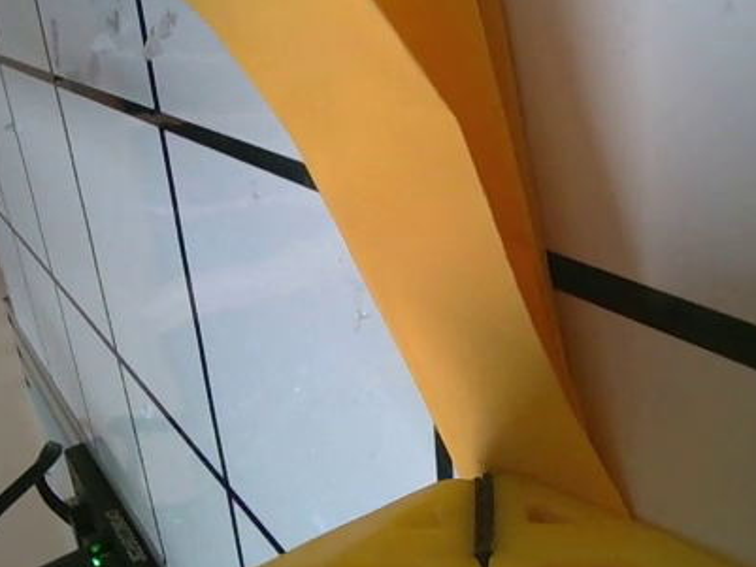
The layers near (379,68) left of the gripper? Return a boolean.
True
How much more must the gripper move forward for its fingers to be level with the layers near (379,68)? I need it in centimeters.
The layers near (379,68): 1.2 cm.
